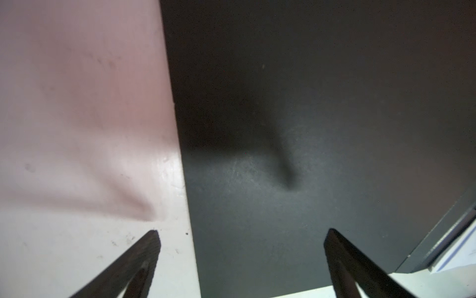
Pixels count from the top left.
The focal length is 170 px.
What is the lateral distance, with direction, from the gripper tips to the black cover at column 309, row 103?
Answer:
Something like 0.036 metres to the right.
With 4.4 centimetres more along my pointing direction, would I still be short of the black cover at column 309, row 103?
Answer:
no
